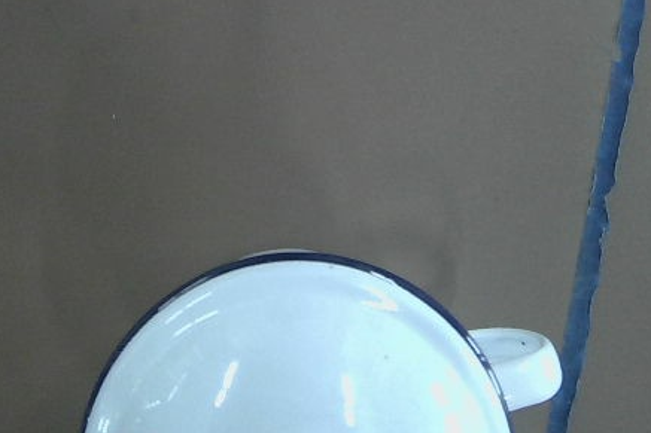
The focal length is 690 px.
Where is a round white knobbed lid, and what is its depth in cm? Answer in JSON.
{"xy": [312, 415], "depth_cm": 17.0}
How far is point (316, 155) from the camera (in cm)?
27.8
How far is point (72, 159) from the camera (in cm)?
27.7
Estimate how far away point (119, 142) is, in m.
0.277
